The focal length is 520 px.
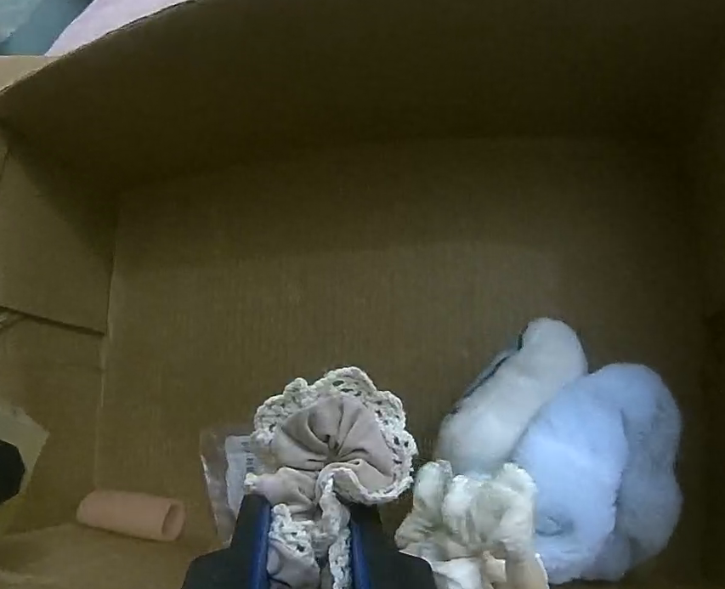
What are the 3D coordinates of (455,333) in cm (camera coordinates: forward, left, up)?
(19.5, -3.5, -1.4)

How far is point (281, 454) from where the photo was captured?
114mm

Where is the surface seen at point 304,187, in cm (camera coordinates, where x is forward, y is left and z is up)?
(22.9, 2.5, 4.8)

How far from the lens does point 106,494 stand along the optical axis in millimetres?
207

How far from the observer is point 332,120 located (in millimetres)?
206

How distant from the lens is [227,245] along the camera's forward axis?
233mm

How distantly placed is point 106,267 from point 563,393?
0.715ft

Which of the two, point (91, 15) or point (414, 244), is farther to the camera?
point (91, 15)

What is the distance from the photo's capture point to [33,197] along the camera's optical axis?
0.647ft

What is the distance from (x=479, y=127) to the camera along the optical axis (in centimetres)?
20.5

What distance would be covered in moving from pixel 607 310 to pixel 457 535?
119mm

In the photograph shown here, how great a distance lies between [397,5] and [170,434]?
19.3 centimetres

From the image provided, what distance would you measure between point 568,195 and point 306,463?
5.92 inches

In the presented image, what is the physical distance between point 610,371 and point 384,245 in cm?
10.4

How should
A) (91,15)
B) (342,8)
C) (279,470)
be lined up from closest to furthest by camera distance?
(279,470)
(342,8)
(91,15)

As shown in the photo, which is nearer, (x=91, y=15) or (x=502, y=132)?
(x=502, y=132)

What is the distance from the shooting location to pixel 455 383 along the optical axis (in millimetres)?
190

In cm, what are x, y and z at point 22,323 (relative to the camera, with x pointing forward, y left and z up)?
(19.0, 14.4, -0.7)

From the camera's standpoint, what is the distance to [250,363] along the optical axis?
21.4 cm

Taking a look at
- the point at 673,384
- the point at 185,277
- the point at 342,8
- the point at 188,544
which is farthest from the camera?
the point at 185,277

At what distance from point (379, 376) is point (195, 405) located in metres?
0.082

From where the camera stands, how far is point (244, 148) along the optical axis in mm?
225

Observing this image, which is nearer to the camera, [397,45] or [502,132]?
[397,45]
